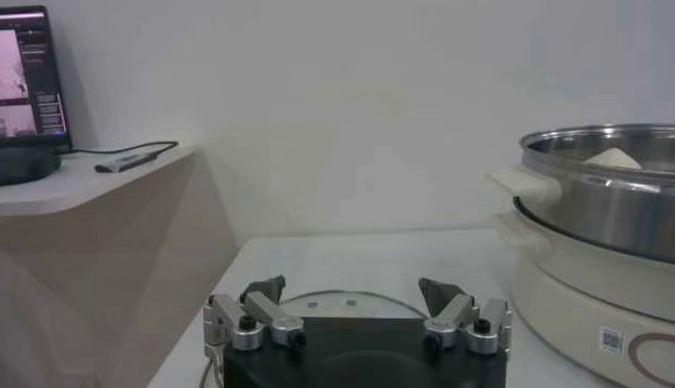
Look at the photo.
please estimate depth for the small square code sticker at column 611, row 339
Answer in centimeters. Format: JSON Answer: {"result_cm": 33.3}
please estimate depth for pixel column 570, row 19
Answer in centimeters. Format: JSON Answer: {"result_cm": 60.0}
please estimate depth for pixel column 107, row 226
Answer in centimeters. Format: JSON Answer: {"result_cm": 77.2}
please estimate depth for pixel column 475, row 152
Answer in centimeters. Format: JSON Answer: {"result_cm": 67.1}
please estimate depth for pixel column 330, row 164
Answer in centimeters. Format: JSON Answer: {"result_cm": 69.8}
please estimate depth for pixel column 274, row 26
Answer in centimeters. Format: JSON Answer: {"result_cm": 63.7}
